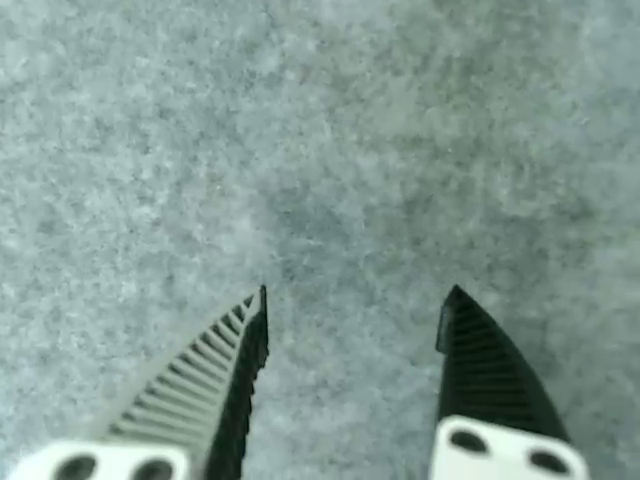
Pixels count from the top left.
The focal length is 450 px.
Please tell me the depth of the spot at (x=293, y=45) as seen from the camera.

Roughly 12.6cm.

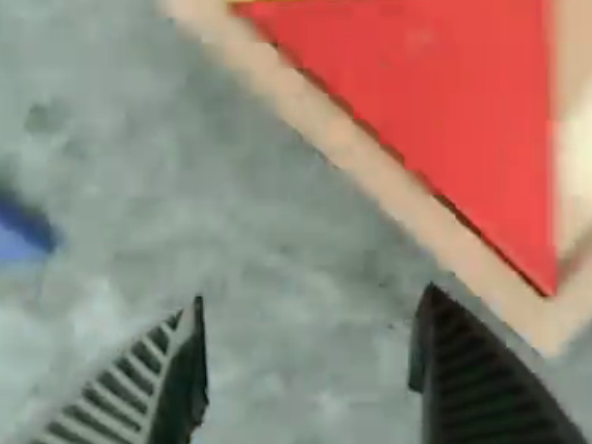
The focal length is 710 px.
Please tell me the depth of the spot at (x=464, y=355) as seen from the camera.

Roughly 10.9cm.

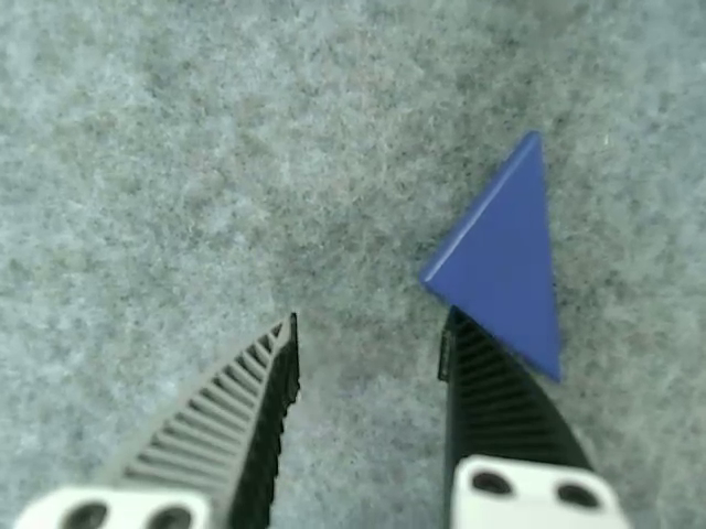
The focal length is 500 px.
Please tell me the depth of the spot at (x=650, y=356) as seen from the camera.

Roughly 14.8cm.

